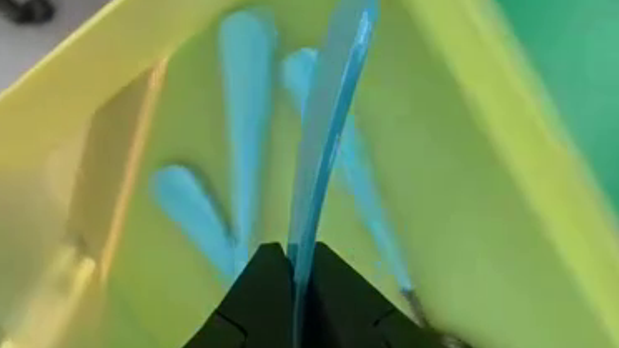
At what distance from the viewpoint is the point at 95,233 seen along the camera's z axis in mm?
234

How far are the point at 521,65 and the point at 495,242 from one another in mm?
64

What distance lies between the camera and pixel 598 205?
0.671ft

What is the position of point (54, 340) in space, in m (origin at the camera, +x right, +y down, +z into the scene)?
(-0.106, 0.069, 0.212)

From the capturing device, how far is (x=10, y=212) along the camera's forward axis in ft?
0.705

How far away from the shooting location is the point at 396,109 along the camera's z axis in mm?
205

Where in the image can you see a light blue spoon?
[330, 110]

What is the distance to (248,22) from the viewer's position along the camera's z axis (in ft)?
0.656

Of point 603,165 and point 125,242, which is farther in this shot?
point 125,242

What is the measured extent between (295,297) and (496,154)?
0.139 metres

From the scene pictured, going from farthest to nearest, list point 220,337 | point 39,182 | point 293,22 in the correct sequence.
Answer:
point 39,182
point 293,22
point 220,337

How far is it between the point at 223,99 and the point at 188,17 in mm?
34

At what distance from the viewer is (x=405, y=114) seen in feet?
0.673

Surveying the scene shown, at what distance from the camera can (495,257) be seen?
0.213 m

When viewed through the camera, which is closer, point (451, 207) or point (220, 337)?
point (220, 337)

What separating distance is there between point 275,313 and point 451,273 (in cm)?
15.3

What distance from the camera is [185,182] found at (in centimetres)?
22.2

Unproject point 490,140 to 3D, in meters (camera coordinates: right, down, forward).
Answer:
(0.063, -0.012, 0.204)
